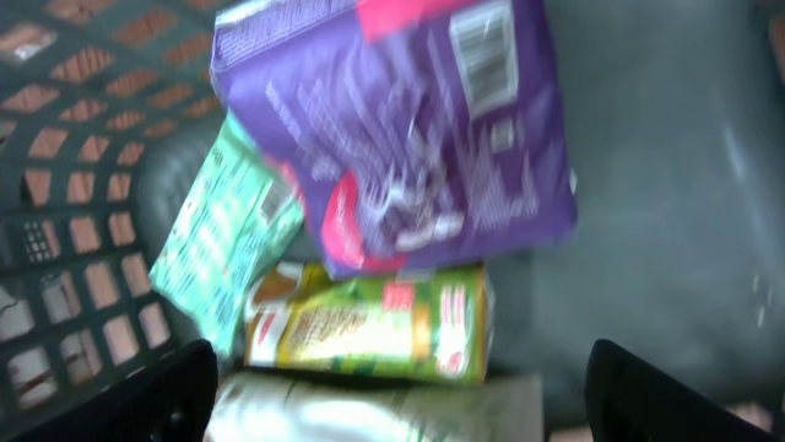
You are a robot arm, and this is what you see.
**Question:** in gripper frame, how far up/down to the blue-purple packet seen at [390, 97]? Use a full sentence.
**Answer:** The TCP, moving up or down in the gripper's own frame to center on the blue-purple packet seen at [390, 97], needs to go 51 millimeters up.

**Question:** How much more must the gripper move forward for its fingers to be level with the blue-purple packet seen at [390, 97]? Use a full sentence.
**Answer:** In the pointing direction, the distance still to close between the jaws and the blue-purple packet is 69 millimeters.

